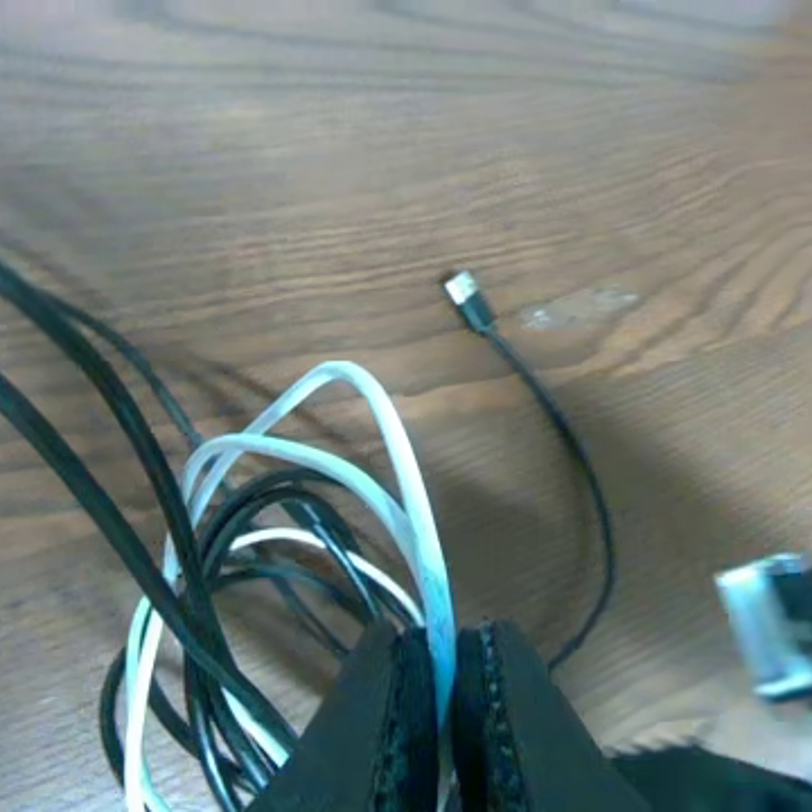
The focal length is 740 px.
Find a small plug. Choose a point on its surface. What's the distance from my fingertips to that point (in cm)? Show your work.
Where the fingertips would meet: pixel (437, 666), depth ≈ 9.5 cm
Small plug: pixel (463, 289), depth ≈ 37.7 cm
Ahead = object depth − fingertip depth = 37.7 − 9.5 = 28.2 cm
Right of the fingertips ≈ 1.0 cm
Down from the fingertips ≈ -9.4 cm
Distance = √(ahead² + right² + down²) = √(28.2² + 1.0² + (-9.4)²) = 29.7 cm
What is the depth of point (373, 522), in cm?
32.6
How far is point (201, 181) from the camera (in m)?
0.34
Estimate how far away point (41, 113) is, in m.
0.32
